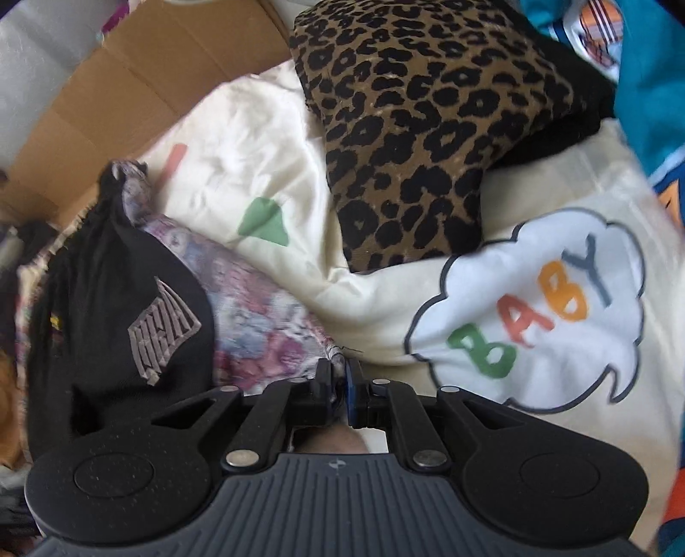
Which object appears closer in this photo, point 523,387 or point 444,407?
point 444,407

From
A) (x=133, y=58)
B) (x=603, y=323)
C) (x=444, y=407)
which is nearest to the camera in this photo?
(x=444, y=407)

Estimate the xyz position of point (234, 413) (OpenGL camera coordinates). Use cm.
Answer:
(-2.8, -3.2, -8.0)

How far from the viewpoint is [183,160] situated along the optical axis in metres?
0.36

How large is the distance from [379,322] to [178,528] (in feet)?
0.58

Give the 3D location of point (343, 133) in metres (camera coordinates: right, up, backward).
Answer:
(0.003, 0.111, -0.202)

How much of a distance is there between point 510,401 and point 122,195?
1.582 feet

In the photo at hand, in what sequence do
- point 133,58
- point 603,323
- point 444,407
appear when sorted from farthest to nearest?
point 133,58 > point 603,323 > point 444,407

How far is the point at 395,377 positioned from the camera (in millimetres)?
193

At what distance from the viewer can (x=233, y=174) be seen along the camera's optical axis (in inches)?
11.92

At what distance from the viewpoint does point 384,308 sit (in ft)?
0.67

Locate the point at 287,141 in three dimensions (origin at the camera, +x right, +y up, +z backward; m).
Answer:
(-0.050, 0.150, -0.287)

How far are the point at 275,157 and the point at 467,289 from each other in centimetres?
21.5

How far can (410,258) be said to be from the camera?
0.20 meters

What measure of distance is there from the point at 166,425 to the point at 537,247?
21.0cm

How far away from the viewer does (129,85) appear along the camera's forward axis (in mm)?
350

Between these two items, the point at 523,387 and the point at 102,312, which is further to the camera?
the point at 102,312

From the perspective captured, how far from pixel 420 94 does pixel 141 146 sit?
0.55 metres

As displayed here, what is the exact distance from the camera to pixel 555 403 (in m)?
0.15

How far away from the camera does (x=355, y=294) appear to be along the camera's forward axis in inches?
8.40

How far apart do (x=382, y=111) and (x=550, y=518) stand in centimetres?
22.2

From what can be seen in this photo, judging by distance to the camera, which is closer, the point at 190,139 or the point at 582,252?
the point at 582,252

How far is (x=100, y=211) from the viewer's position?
376 millimetres
